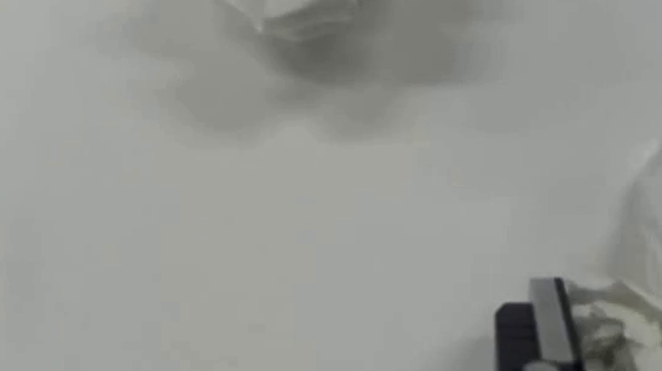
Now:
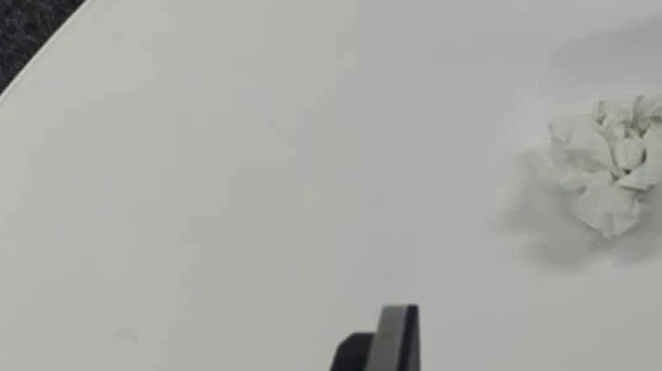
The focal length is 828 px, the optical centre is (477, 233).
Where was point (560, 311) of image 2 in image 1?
[213, 214]
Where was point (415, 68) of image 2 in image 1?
out of view
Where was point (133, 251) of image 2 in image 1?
out of view
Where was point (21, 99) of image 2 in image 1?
out of view
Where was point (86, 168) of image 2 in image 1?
out of view
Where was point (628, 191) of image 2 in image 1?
out of view
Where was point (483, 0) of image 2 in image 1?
out of view
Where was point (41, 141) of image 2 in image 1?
out of view
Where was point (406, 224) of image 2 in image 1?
out of view
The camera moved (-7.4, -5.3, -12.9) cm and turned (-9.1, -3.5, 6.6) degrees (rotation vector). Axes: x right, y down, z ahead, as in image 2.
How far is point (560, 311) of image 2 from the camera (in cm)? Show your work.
Same point in image 1: (213, 214)
Lens distortion: small
Corrected for the turn = (213, 214) rotated by (9.1, 3.5, -6.6) degrees = (257, 110)
Parallax in x = 257 − 560 = -303 px
Pixels from centre = 257 − 477 = -220 px
Depth = (focal length × move right − pixels from centre × move ahead) ÷ parallax = (828 × (-7.4) − (-220) × (-12.9)) ÷ (-303) = (-6127.2 − 2838) ÷ (-303) = -8965.2 ÷ (-303) = 29.6 cm
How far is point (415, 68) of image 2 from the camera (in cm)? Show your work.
Same point in image 1: out of view, so can't triangulate
Estimated depth ≈ 27.5 cm
